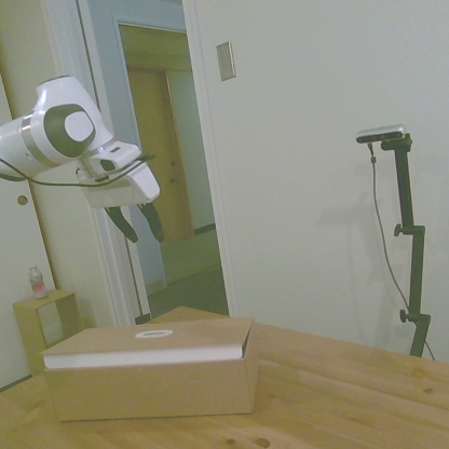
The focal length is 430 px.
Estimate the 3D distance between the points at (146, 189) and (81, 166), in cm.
13.3
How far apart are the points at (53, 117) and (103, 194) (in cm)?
21.8
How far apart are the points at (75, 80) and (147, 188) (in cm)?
22.2
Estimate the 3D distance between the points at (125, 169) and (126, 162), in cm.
1.4
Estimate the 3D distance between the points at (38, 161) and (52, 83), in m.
0.137
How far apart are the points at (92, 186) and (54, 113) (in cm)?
21.6
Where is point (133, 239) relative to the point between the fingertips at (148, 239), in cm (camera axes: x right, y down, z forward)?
-3.7, -0.1, 1.7
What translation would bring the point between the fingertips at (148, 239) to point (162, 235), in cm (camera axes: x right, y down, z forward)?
3.7, -0.5, -3.1
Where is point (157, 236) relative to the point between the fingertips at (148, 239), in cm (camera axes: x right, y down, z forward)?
2.8, -0.2, -4.3
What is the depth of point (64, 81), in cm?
73.1
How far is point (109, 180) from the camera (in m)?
0.835
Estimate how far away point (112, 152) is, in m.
0.783
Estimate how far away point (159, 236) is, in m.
0.883
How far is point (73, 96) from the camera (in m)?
0.739
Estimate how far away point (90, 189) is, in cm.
89.0
